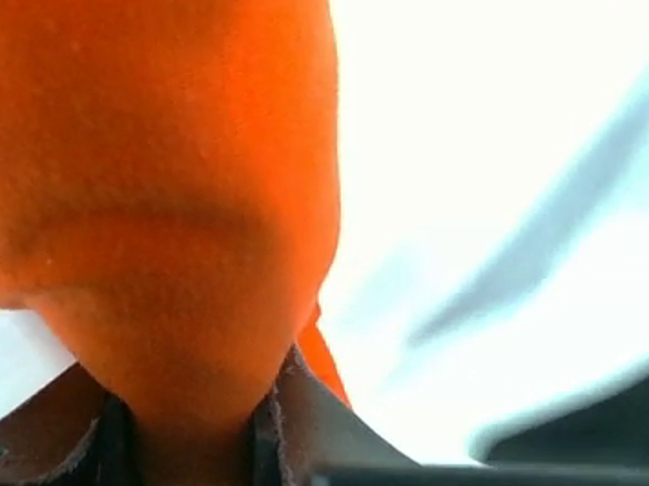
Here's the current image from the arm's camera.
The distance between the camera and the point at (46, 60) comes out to 0.078 m.
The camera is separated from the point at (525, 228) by 0.288 m.
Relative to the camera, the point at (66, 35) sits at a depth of 0.078 m.
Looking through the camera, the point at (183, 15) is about 0.080 m away.
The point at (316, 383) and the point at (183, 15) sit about 0.053 m from each other.
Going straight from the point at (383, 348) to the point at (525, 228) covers 0.077 m.
